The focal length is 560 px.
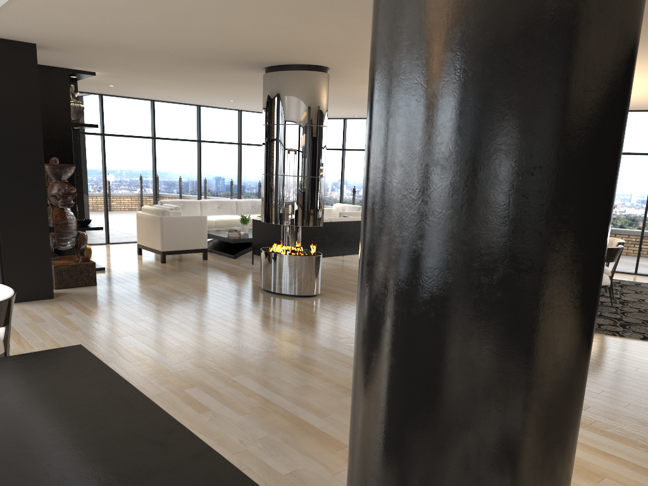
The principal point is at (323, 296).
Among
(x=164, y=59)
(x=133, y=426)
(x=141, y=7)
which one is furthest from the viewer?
(x=164, y=59)

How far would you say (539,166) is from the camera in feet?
5.70

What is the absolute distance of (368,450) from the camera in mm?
2129

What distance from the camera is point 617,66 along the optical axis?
174cm

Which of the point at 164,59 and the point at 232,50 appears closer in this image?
the point at 232,50

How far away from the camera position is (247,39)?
5.23 meters

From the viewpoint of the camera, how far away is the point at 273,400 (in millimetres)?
3906

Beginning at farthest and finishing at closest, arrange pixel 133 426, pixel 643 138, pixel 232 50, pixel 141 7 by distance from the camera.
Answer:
pixel 643 138
pixel 232 50
pixel 141 7
pixel 133 426

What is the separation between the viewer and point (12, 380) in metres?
1.34

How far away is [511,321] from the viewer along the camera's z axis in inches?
72.8

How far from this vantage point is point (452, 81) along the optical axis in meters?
1.72

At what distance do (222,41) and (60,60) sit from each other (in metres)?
2.68

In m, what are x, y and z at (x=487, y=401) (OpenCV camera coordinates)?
(0.56, 0.36, 1.91)

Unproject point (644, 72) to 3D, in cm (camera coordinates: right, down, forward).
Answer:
(346, -242, 602)

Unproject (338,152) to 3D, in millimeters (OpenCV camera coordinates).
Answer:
(338, -3423, 13249)

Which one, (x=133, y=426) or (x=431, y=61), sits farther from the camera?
(x=431, y=61)

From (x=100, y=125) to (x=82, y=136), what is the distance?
1.31ft

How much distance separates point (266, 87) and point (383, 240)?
5371 millimetres

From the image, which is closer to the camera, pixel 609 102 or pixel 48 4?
pixel 609 102

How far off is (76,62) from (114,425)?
7.09 m

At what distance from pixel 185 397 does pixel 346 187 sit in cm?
1010

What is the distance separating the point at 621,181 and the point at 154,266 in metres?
7.93

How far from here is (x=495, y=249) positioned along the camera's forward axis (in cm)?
180
